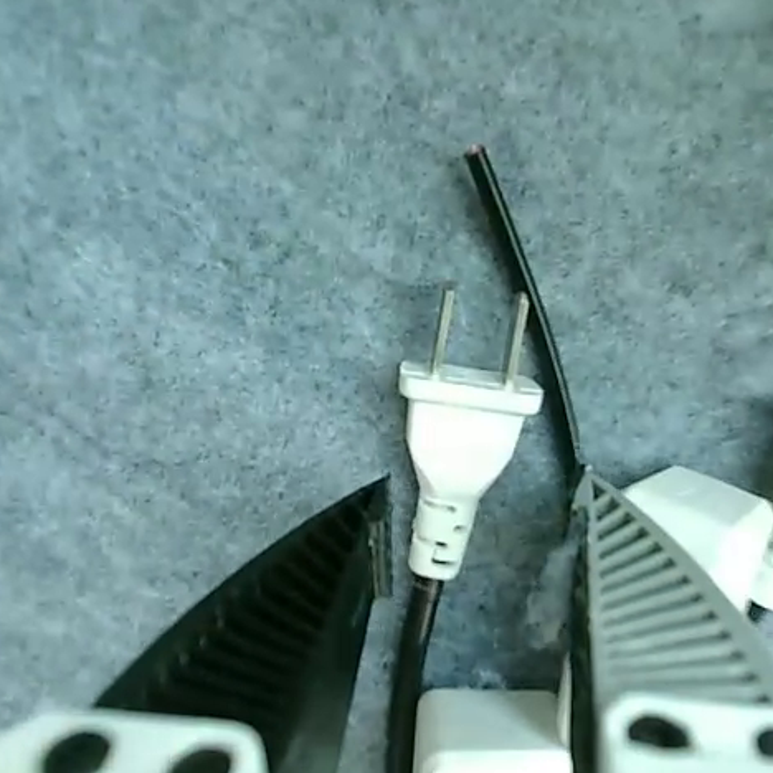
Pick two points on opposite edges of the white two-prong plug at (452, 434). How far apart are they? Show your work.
Real span ≈ 1.9 cm
Endpoints: (406, 437), (520, 431)
Apparent span = √((520 - 406)² + (437 - 431)²) = 114 px
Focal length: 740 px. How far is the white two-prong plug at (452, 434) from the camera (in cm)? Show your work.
Distance = focal length × real span / apparent span = 740 × 1.9 / 114 = 12.3 cm
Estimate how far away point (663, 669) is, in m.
0.083
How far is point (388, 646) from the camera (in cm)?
14.3
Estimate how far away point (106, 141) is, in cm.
11.8
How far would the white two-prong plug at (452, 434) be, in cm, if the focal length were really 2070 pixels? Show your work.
Distance = focal length × real span / apparent span = 2070 × 1.9 / 114 = 34.5 cm
